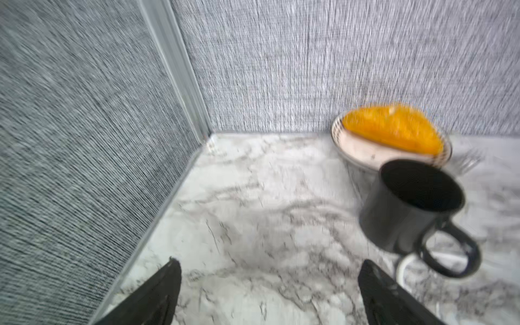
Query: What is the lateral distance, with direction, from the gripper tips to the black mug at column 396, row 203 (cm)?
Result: 14.0 cm right
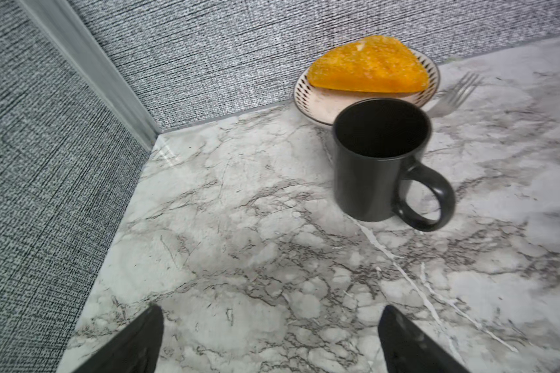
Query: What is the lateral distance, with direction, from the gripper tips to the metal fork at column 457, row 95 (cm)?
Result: 27.7 cm right
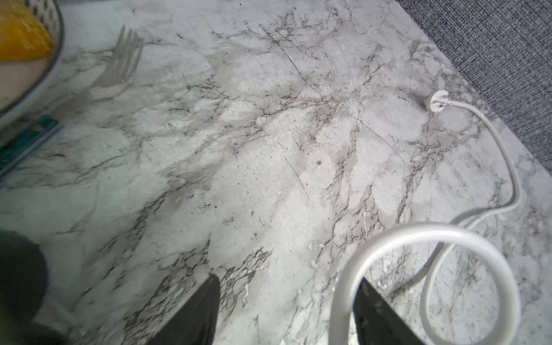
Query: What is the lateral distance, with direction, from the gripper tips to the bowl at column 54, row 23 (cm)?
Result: 17.6 cm left
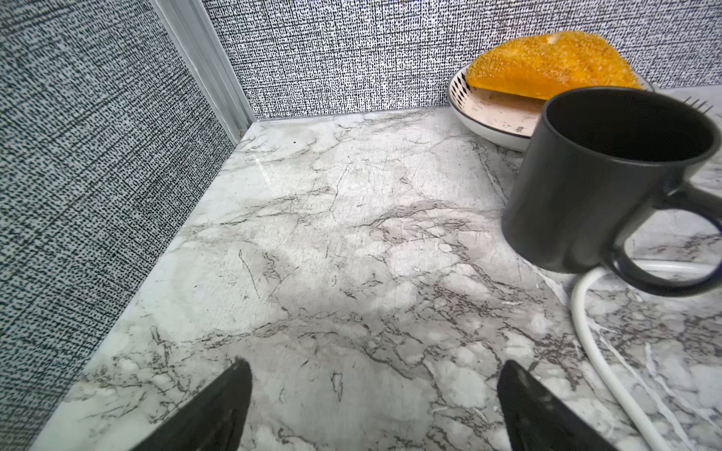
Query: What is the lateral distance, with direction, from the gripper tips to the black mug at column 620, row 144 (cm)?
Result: 17.2 cm right
